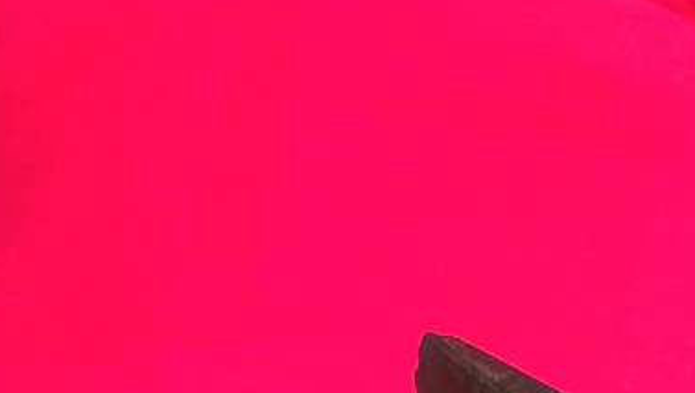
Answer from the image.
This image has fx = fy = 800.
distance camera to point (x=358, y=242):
33.5 centimetres.
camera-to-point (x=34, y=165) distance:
30.7 centimetres.
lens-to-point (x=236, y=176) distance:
32.5 centimetres.
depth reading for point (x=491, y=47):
34.5 centimetres.
